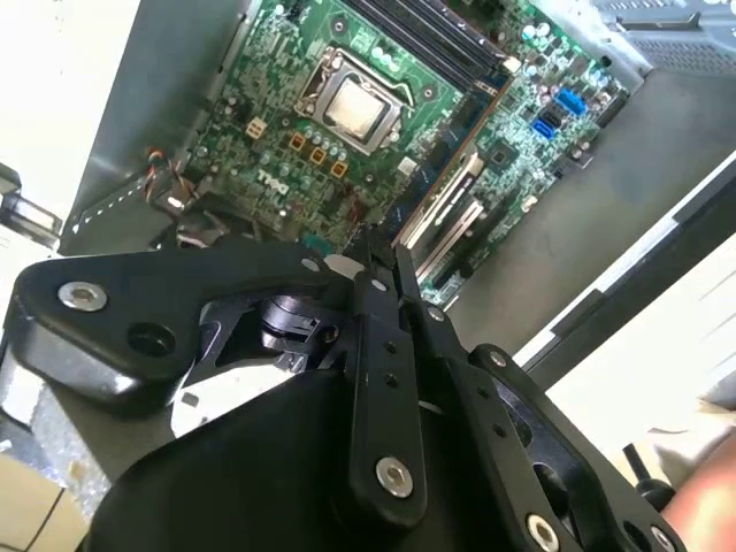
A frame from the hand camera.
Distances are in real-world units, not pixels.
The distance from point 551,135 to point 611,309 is 15.8 cm.
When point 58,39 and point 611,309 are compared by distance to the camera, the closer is point 58,39.
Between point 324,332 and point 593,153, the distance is 29.1 cm.
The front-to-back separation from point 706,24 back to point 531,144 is 13.3 cm.
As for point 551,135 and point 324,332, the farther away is point 551,135.
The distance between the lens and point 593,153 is 32.5 cm.
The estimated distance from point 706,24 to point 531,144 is 13.7 cm.
